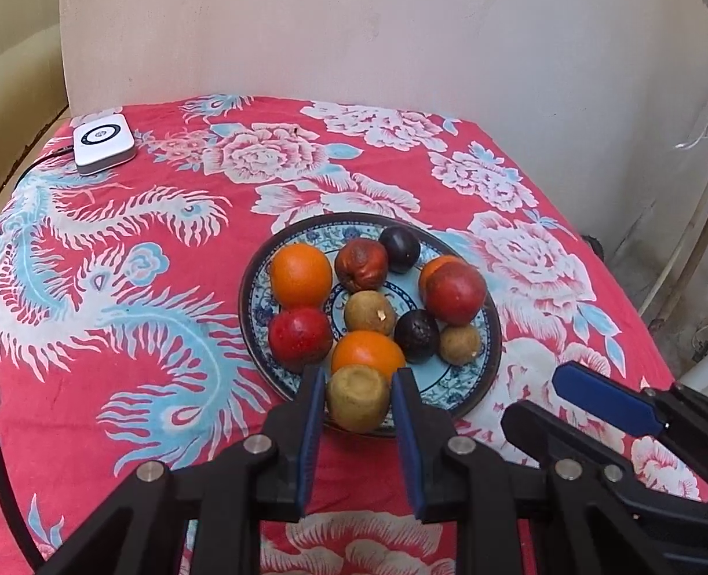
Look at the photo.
**Question:** How much extra depth does the point at (x=573, y=116) have over the point at (x=277, y=365)? Use cm.
**Answer:** ~33cm.

**Question:** Could you figure out which of the point at (x=432, y=449) and the point at (x=334, y=403) is farther away?
**Answer:** The point at (x=334, y=403).

**Question:** Check which of the point at (x=319, y=80) and the point at (x=112, y=340) is farther from the camera.
**Answer:** The point at (x=319, y=80).

**Question:** depth from camera for the point at (x=592, y=39)
Use cm.
**Answer:** ~37cm.

**Question:** What's the length of the vector from the point at (x=334, y=403) to the point at (x=112, y=340)? Use cm.
**Answer:** ~13cm.

